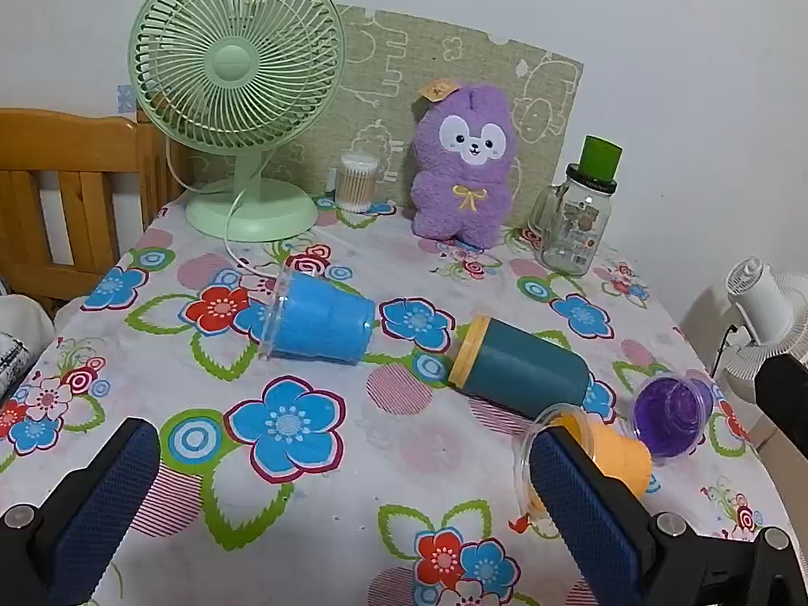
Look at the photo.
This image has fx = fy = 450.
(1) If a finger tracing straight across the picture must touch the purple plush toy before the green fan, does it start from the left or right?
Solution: right
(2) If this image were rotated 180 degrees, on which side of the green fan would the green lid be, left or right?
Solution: left
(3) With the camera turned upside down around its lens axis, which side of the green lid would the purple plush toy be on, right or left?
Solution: right
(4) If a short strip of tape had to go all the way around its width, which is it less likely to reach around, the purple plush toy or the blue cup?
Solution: the purple plush toy
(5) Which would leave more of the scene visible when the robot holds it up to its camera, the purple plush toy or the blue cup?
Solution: the blue cup
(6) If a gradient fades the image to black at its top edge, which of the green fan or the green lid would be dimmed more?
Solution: the green fan
